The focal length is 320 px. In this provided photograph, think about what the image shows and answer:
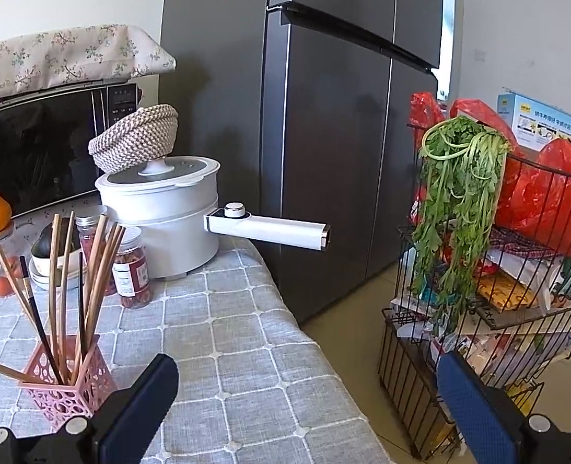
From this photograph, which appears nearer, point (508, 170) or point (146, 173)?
point (508, 170)

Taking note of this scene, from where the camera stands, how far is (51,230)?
0.501 m

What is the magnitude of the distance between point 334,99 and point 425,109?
0.278 meters

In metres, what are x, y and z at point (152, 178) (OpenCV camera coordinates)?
(-0.226, -0.094, 0.511)

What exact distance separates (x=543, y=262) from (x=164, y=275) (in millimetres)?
588

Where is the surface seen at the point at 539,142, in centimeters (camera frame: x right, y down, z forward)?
(74.0, -29.2, 70.9)

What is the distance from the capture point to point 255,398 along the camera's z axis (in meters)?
0.322

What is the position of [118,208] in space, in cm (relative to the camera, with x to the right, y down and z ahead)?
(-27.1, -4.3, 47.3)

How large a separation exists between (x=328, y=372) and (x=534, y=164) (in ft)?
1.072

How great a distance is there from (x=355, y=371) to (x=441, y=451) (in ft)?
1.027

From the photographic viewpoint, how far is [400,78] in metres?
0.871

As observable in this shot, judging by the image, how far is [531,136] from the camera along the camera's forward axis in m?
0.712

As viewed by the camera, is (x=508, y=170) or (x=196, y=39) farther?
(x=196, y=39)

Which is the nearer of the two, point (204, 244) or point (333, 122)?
point (204, 244)

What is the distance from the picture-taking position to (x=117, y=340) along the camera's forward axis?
15.59 inches

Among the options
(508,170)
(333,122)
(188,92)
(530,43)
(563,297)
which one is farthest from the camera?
(530,43)

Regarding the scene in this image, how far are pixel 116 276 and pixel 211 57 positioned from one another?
579mm

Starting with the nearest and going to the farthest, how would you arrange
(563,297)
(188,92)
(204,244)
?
(563,297), (204,244), (188,92)

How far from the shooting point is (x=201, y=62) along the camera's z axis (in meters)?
0.752

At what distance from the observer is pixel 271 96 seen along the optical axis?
0.611 m

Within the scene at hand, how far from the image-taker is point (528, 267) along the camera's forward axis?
33.0 cm

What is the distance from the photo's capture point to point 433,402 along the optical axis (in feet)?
1.380

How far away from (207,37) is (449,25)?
7.814 feet
